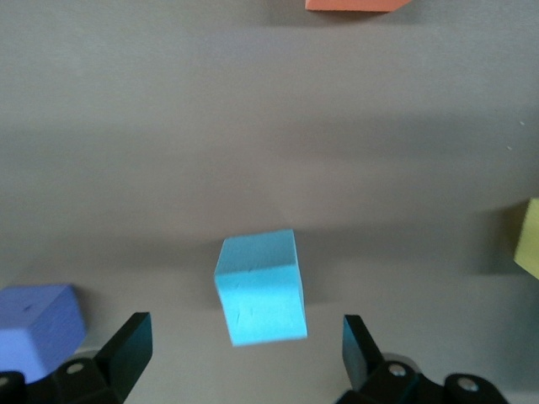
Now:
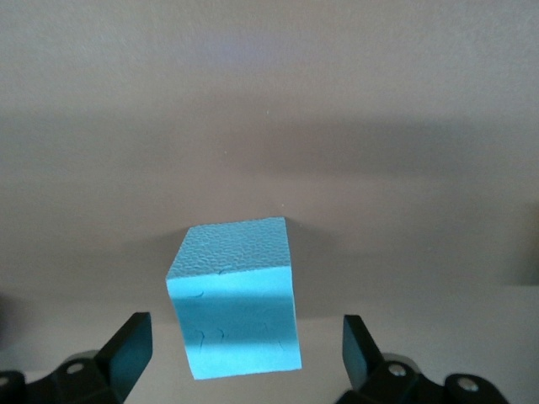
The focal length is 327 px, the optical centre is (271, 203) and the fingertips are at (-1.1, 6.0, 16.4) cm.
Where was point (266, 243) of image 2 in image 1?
[279, 249]
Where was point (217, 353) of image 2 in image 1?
[248, 326]
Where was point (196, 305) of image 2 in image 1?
[234, 293]
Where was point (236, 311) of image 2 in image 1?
[260, 297]
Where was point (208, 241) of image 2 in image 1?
[239, 248]
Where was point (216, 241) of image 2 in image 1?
[245, 248]
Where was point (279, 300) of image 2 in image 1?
[289, 289]
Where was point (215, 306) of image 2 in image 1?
[246, 294]
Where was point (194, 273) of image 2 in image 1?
[232, 270]
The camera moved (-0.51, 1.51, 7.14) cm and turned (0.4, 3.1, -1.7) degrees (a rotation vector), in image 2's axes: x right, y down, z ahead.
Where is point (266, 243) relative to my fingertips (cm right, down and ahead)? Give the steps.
Same point in image 1: (279, 249)
Lens distortion: small
Corrected for the turn = (279, 249) rotated by (-0.4, -3.1, 1.7) degrees = (260, 251)
Disparity in y = 251 - 243 = 8 px, too small to triangulate
Depth by eye ≈ 17.0 cm
Right of the camera = (x - centre x) · depth / focal length = (266 - 271) · 17.0 / 327 = -0.3 cm
Down from the camera = (y - centre y) · depth / focal length = (243 - 203) · 17.0 / 327 = 2.1 cm
Offset = (right, down, depth) - fingertips = (-0.3, 2.1, 17.0) - (-1.1, 6.0, 16.4) = (0.8, -3.9, 0.6) cm
Would closing now pinch that exact spot? no
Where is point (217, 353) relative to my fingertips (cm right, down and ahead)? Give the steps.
Same point in image 1: (248, 326)
Lens distortion: small
Corrected for the turn = (248, 326) rotated by (-0.4, -3.1, 1.7) degrees = (226, 328)
Disparity in y = 328 - 353 = -25 px
Pixels from centre = 328 - 203 = 125 px
Depth = (focal length · move down - pixels from centre · move ahead) / disparity = (327 · 1.51 - 125 · 7.14) / (-25) = (493.77 - 892.5) / (-25) = -398.73 / (-25) = 15.9 cm
Right of the camera = (x - centre x) · depth / focal length = (217 - 271) · 15.9 / 327 = -2.6 cm
Down from the camera = (y - centre y) · depth / focal length = (353 - 203) · 15.9 / 327 = 7.3 cm
Offset = (right, down, depth) - fingertips = (-2.6, 7.3, 15.9) - (-1.1, 6.0, 16.4) = (-1.5, 1.3, -0.5) cm
Would closing now pinch that exact spot? maybe
